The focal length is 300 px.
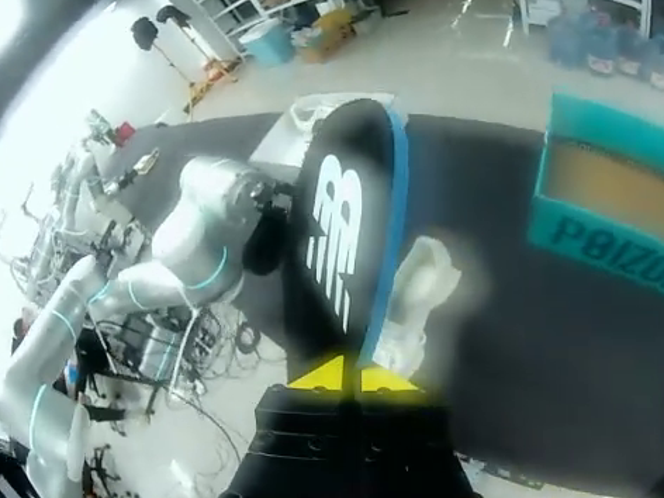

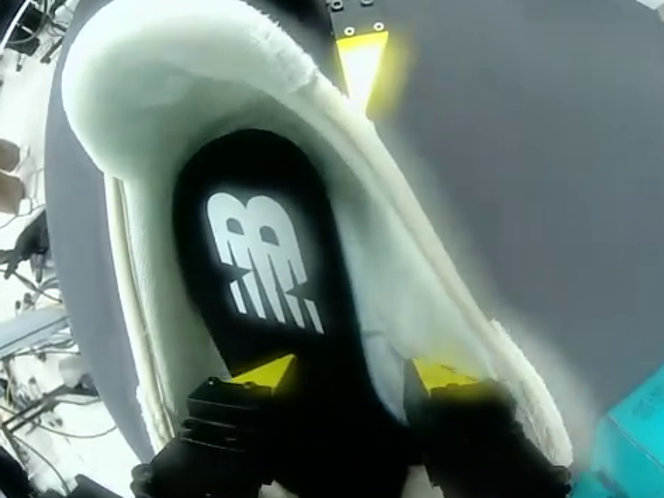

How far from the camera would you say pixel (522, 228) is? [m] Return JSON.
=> {"estimate_m": 0.13}
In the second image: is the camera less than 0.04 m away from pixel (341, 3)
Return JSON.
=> {"estimate": false}
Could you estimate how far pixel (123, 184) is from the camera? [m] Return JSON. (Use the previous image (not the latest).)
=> {"estimate_m": 1.66}
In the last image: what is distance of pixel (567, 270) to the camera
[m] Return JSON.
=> {"estimate_m": 0.13}
